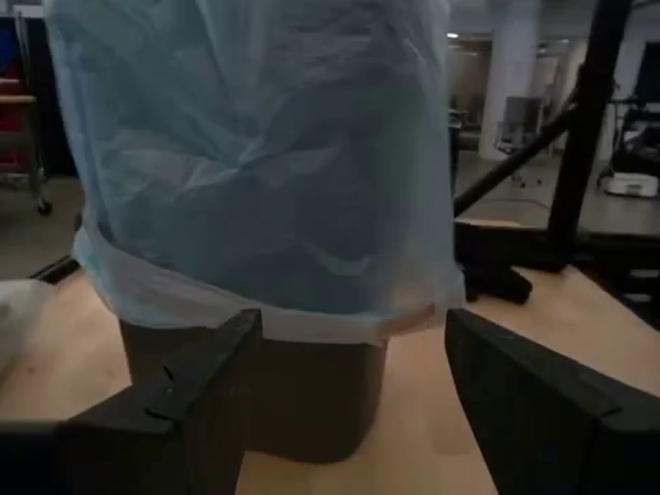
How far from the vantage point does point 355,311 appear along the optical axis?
0.783ft

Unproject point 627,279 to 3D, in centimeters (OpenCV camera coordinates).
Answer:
(51.2, 5.6, 77.2)

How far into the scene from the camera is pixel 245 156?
212mm

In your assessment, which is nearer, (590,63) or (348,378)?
(348,378)

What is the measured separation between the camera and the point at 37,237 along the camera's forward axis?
2948 millimetres

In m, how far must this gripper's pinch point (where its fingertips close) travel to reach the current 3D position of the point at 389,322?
0.136

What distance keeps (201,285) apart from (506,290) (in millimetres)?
434

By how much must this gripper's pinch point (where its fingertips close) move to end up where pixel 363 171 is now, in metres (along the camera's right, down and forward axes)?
(0.008, -0.056, 0.101)

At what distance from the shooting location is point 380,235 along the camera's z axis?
225mm

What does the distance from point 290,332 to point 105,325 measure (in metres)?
0.283

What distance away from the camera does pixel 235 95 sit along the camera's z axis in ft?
0.673

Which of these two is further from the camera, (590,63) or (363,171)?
(590,63)

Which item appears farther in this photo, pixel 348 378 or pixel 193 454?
pixel 348 378

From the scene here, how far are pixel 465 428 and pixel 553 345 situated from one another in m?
0.176

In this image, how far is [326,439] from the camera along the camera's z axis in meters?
0.295

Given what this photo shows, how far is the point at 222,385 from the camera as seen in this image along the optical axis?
0.239ft

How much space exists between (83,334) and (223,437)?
0.412m

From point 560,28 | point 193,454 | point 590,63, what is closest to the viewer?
point 193,454

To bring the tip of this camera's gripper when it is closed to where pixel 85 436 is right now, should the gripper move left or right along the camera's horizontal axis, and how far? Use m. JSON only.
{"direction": "left", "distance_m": 0.029}

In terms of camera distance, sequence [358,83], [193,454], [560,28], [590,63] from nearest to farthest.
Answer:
[193,454]
[358,83]
[590,63]
[560,28]

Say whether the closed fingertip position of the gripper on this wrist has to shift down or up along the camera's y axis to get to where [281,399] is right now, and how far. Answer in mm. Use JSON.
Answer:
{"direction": "down", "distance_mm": 77}

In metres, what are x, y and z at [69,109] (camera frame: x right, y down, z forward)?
(-0.144, -0.076, 0.242)

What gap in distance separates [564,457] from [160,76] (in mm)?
221

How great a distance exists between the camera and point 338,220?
0.723 feet

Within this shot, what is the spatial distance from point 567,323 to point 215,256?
1.385 feet

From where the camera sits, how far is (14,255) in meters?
2.633

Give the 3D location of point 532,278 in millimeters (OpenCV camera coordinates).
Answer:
(281, 43, 622)
